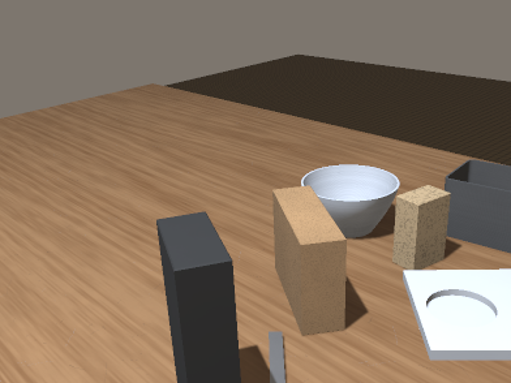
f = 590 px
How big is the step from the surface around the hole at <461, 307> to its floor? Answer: 0.6 centimetres
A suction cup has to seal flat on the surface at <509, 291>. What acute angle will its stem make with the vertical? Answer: 0°
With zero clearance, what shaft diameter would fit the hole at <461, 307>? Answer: 5.2 centimetres
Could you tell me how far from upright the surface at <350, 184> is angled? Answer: 24°
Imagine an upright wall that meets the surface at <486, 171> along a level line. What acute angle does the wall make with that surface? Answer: 0°
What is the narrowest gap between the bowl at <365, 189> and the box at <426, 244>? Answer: 3.2 centimetres
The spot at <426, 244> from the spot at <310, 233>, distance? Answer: 14.5 centimetres
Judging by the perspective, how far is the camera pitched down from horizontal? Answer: 23°
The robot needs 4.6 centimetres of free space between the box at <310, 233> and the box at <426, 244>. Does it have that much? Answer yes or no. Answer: Yes
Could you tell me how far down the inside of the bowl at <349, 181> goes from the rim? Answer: 4.5 centimetres
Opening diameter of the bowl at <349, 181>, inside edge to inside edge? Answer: 9.3 centimetres
